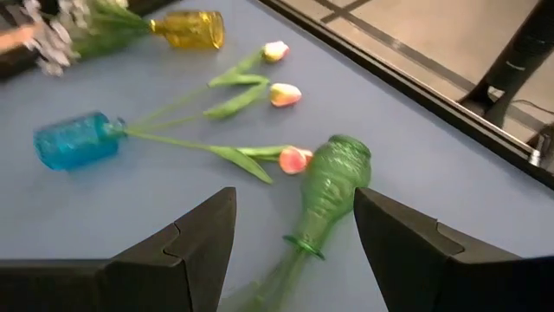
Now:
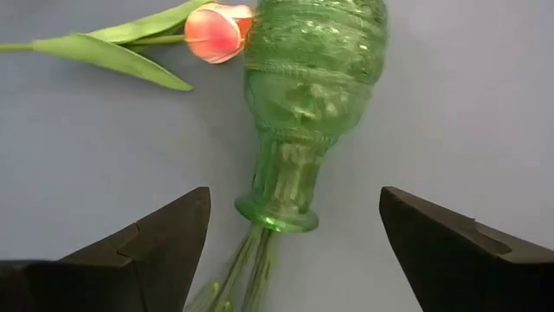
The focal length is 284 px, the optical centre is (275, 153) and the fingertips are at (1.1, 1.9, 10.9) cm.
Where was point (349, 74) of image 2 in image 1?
[350, 182]
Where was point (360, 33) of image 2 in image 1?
[357, 168]
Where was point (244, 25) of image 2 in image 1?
[308, 158]
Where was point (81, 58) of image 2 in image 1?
[228, 157]
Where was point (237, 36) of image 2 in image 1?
[304, 162]
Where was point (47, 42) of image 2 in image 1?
[215, 148]
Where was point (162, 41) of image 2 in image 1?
[266, 159]
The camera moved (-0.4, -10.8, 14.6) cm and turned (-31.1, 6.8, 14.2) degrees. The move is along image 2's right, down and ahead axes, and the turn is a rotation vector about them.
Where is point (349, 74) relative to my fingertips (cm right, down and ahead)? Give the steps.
In image 1: (350, 182)
Lens distortion: small
Corrected for the turn = (350, 182) rotated by (31.1, -6.8, -14.2) degrees = (305, 4)
Parallax in y = 4 − 74 = -70 px
Pixels from centre = 4 − 153 = -149 px
Depth = (focal length × move down − pixels from centre × move ahead) ÷ parallax = (284 × (-10.8) − (-149) × 14.6) ÷ (-70) = (-3067.2 − (-2175.4)) ÷ (-70) = -891.8 ÷ (-70) = 12.7 cm
Right of the camera = (x − centre x) × depth ÷ focal length = (349 − 275) × 12.7 ÷ 284 = 3.3 cm
Down from the camera = (y − centre y) × depth ÷ focal length = (74 − 153) × 12.7 ÷ 284 = -3.5 cm
Offset = (right, down, depth) − fingertips = (3.3, -3.5, 12.7) − (1.1, 1.9, 10.9) = (2.2, -5.4, 1.8) cm
If I closed now, would that point be between the fingertips? no
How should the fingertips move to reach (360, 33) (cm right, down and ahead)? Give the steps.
In image 1: (357, 168)
Lens distortion: small
Corrected for the turn = (357, 168) rotated by (31.1, -6.8, -14.2) degrees = (311, -15)
Parallax in x = 311 − 360 = -49 px
Pixels from centre = 311 − 275 = 36 px
Depth = (focal length × move right − pixels from centre × move ahead) ÷ parallax = (284 × (-0.4) − 36 × 14.6) ÷ (-49) = (-113.6 − 525.6) ÷ (-49) = -639.2 ÷ (-49) = 13.0 cm
Right of the camera = (x − centre x) × depth ÷ focal length = (360 − 275) × 13.0 ÷ 284 = 3.9 cm
Down from the camera = (y − centre y) × depth ÷ focal length = (33 − 153) × 13.0 ÷ 284 = -5.5 cm
Offset = (right, down, depth) − fingertips = (3.9, -5.5, 13.0) − (1.1, 1.9, 10.9) = (2.8, -7.4, 2.1) cm
If I closed now, would that point be between the fingertips? no
